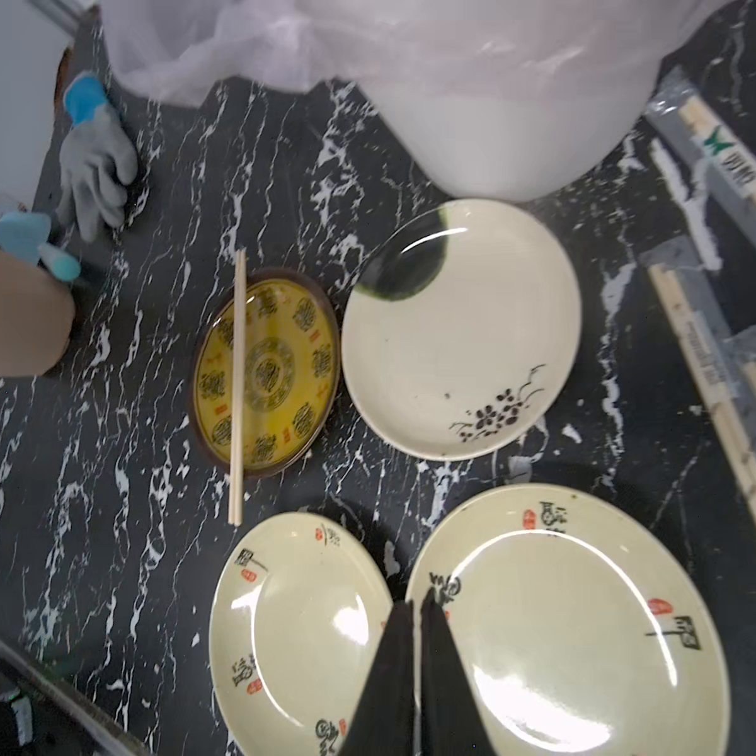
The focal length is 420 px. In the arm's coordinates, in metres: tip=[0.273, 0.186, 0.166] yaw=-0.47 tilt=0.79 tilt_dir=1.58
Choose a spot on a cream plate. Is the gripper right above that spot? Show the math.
Cream plate: pixel (580, 623)
Going straight down, the gripper lands at: (440, 628)
Error right in the picture ≈ 0.014 m
Error up in the picture ≈ -0.034 m
Picture right, in the arm's axes = (cos(yaw), sin(yaw)) = (cos(-0.47), sin(-0.47)) = (0.892, -0.453)
Picture up, in the arm's axes = (-sin(yaw), cos(yaw)) = (0.453, 0.892)
Move = error right × picture right + error up × picture up = 0.014 × (0.892, -0.453) + (-0.034) × (0.453, 0.892) = (-0.003, -0.037) m
Goal = tip + move = (0.273, 0.186) + (-0.003, -0.037) = (0.270, 0.149) m
Distance to move = √((-0.003)² + (-0.037)²) = 0.037 m
Lined up (within 0.02 m)? 0.037 ≥ 0.02, so no
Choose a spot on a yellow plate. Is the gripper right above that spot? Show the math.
Yellow plate: pixel (290, 316)
Going straight down, the gripper lands at: (440, 628)
Error right in the picture ≈ -0.184 m
Error up in the picture ≈ 0.148 m
Picture right, in the arm's axes = (cos(yaw), sin(yaw)) = (cos(-0.47), sin(-0.47)) = (0.892, -0.453)
Picture up, in the arm's axes = (-sin(yaw), cos(yaw)) = (0.453, 0.892)
Move = error right × picture right + error up × picture up = -0.184 × (0.892, -0.453) + 0.148 × (0.453, 0.892) = (-0.097, 0.215) m
Goal = tip + move = (0.273, 0.186) + (-0.097, 0.215) = (0.176, 0.401) m
Distance to move = √((-0.097)² + 0.215²) = 0.236 m
Lined up (within 0.02 m)? 0.236 ≥ 0.02, so no
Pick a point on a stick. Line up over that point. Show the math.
Stick: pixel (240, 266)
Going straight down, the gripper lands at: (440, 628)
Error right in the picture ≈ -0.220 m
Error up in the picture ≈ 0.186 m
Picture right, in the arm's axes = (cos(yaw), sin(yaw)) = (cos(-0.47), sin(-0.47)) = (0.892, -0.453)
Picture up, in the arm's axes = (-sin(yaw), cos(yaw)) = (0.453, 0.892)
Move = error right × picture right + error up × picture up = -0.220 × (0.892, -0.453) + 0.186 × (0.453, 0.892) = (-0.112, 0.266) m
Goal = tip + move = (0.273, 0.186) + (-0.112, 0.266) = (0.161, 0.452) m
Distance to move = √((-0.112)² + 0.266²) = 0.289 m
Lined up already (within 0.02 m)? 0.289 ≥ 0.02, so no
